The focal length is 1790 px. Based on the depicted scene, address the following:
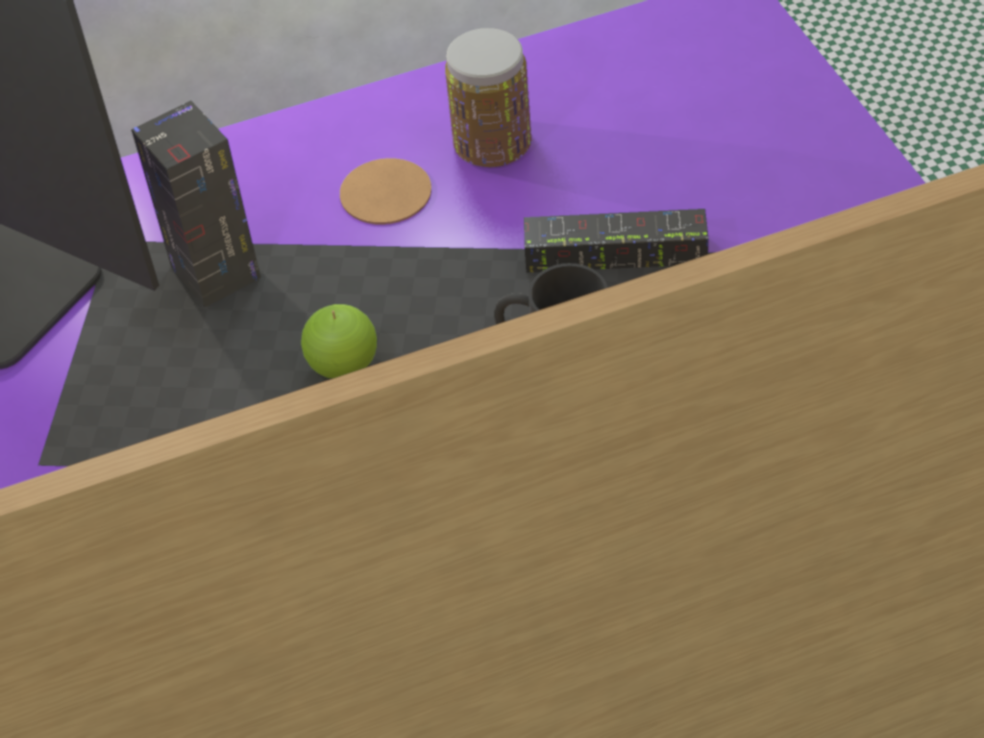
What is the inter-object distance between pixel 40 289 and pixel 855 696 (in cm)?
90.9

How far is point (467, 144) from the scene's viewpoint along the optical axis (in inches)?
75.40

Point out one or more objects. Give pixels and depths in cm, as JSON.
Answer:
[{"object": "coaster", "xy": [385, 191], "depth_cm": 191.8}]

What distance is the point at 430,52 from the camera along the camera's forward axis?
2.303 m

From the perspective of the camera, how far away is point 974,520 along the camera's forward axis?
1510mm

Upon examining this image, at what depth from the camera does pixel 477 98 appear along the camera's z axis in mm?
1858

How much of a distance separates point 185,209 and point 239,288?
0.452 ft

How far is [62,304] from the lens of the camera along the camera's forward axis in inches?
72.15

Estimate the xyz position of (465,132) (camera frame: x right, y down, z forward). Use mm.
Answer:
(-28, -251, 1902)

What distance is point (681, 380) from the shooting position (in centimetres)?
121.9

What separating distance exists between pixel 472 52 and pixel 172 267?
1.259 feet

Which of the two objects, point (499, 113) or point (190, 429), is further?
point (499, 113)

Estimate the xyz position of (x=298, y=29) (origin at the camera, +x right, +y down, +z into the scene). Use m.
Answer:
(-0.238, -0.417, 2.201)

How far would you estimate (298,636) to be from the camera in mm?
1268

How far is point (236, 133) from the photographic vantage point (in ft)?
6.569

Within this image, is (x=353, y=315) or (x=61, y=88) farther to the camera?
(x=353, y=315)

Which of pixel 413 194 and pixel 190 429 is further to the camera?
pixel 413 194

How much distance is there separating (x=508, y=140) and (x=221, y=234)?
1.089 ft
